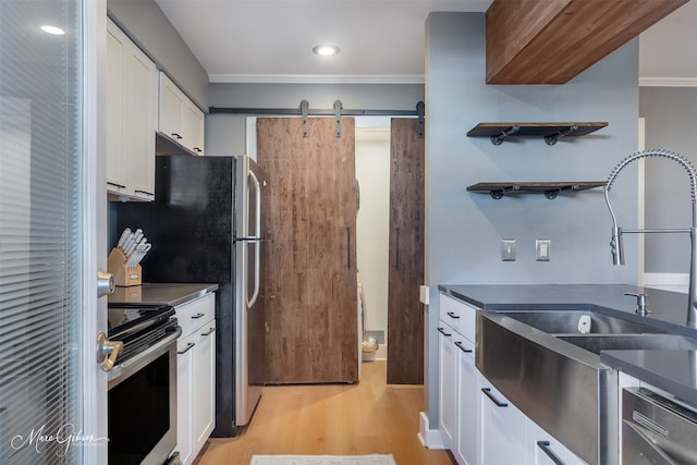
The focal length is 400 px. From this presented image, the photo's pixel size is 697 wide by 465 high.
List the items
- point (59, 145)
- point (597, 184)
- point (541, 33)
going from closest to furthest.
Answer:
point (59, 145), point (541, 33), point (597, 184)

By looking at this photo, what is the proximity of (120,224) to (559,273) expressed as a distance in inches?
98.1

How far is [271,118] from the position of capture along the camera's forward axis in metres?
3.21

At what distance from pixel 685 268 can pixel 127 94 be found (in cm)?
387

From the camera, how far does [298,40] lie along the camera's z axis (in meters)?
2.58

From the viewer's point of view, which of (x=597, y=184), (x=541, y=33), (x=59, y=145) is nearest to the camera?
(x=59, y=145)

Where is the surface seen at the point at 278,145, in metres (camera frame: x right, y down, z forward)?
(-0.56, -0.70, 3.20)

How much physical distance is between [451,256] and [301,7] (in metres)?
1.60

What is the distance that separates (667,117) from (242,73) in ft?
10.8

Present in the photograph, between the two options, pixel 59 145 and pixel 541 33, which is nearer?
pixel 59 145

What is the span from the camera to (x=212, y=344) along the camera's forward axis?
7.36ft

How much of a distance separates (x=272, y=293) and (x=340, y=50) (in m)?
1.86

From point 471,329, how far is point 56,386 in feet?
4.61

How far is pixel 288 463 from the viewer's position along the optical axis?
6.76 feet

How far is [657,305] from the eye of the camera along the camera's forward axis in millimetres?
1451

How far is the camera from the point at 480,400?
1.54 m

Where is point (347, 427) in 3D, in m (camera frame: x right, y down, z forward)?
(0.00, 1.20, 2.47)

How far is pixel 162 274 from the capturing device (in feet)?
7.51

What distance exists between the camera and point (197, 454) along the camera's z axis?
2.07 meters

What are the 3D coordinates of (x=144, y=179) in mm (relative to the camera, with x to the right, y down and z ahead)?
(-1055, -276, 2064)

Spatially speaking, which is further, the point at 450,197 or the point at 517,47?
the point at 450,197

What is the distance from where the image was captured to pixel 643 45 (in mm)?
2594

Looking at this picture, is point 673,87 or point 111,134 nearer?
point 111,134
